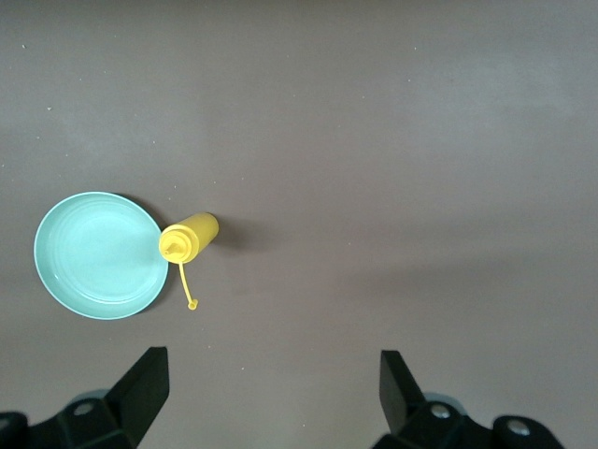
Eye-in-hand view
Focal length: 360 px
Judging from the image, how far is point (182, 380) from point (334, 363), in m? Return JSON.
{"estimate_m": 0.257}
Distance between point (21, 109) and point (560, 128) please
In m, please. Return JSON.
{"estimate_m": 0.812}
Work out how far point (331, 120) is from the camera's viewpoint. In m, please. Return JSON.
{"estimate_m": 0.542}
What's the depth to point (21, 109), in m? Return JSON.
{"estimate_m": 0.524}
